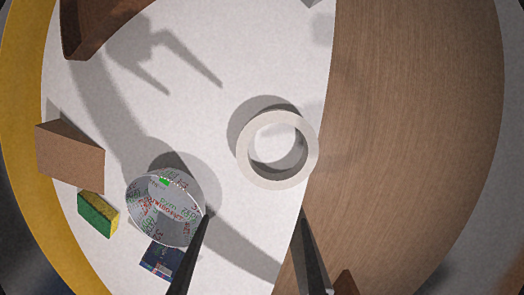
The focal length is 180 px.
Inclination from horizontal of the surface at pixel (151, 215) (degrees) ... 75
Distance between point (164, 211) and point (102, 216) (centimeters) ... 14
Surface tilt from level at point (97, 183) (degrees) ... 23
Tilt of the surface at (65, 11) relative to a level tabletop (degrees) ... 88
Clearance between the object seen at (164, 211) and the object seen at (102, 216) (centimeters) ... 9
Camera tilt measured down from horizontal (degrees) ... 73
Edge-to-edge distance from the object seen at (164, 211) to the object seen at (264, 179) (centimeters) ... 7
